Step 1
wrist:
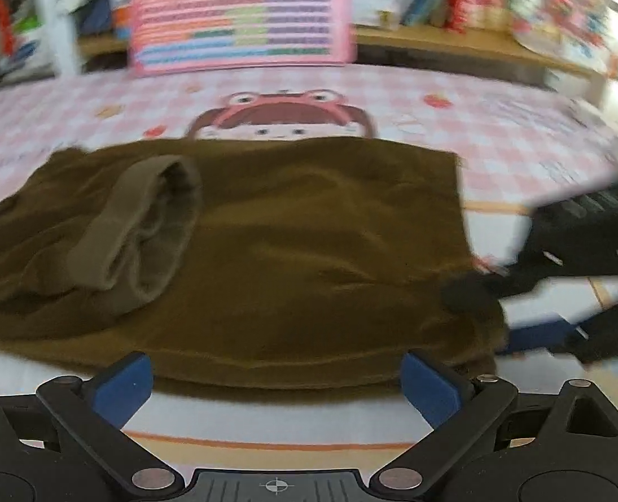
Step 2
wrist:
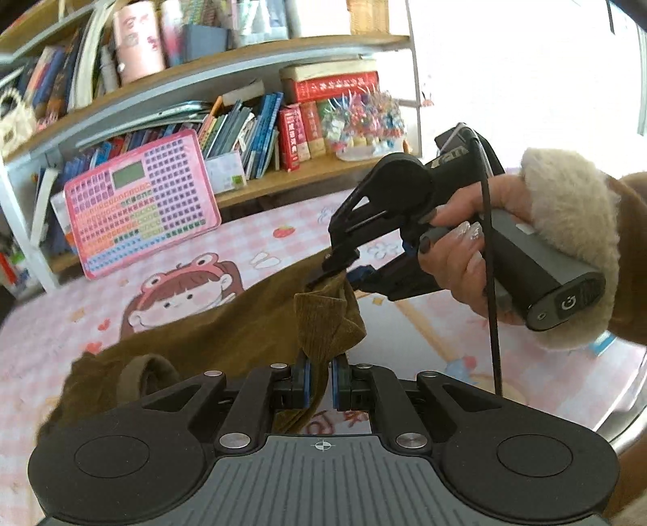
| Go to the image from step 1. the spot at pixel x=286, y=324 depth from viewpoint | 23 centimeters |
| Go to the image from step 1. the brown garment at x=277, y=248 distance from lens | 27 centimeters |
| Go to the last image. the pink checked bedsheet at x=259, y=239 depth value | 50 centimeters |
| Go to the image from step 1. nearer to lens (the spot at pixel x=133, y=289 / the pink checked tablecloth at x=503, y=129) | the spot at pixel x=133, y=289 |
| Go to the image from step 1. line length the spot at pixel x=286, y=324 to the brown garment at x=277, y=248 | 6 centimeters |
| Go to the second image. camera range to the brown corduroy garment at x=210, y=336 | 27 centimeters |
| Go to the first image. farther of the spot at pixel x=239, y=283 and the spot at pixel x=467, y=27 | the spot at pixel x=467, y=27 |
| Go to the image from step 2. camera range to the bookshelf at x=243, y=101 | 57 centimeters |
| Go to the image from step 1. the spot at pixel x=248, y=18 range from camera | 52 centimeters |
